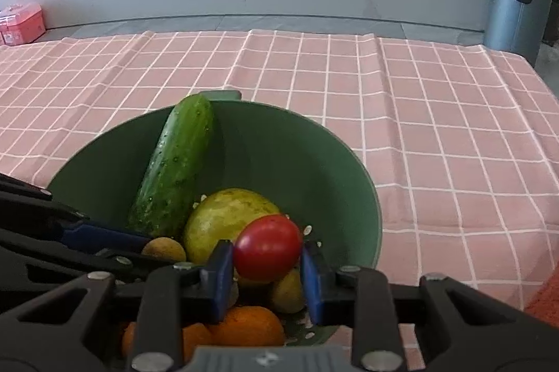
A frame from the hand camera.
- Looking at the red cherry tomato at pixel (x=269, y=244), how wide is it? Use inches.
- About 1.1 in
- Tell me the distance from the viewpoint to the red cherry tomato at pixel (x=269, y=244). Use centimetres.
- About 13.8 cm
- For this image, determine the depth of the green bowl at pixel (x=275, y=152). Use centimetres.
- About 26.7 cm
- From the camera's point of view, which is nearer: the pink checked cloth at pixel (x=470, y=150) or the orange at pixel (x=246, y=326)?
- The orange
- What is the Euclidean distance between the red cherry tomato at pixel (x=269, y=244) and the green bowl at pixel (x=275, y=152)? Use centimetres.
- About 13.4 cm
